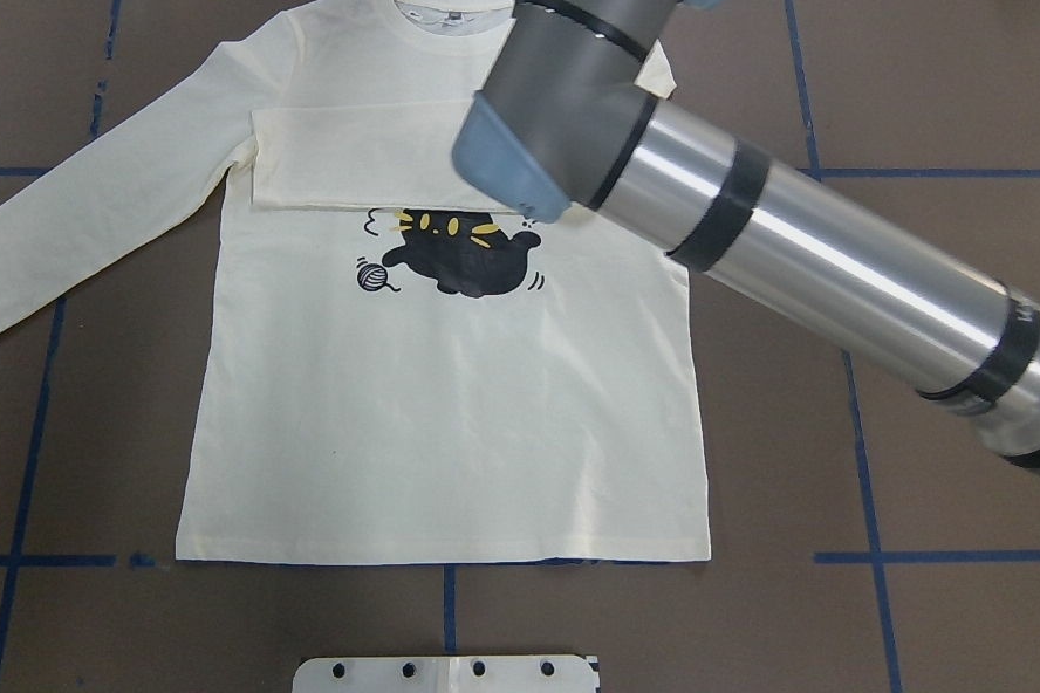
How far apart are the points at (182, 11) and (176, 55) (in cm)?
6.5
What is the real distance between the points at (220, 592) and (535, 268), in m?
0.43
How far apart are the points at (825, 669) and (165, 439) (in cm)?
64.3
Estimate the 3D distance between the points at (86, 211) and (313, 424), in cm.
34.3
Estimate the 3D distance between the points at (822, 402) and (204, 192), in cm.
67.6
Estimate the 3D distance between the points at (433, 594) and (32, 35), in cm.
76.9
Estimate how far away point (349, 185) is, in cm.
88.8
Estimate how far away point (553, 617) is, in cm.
73.9
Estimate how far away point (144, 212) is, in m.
0.87
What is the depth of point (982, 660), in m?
0.73
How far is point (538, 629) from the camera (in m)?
0.74
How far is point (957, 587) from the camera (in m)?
0.76
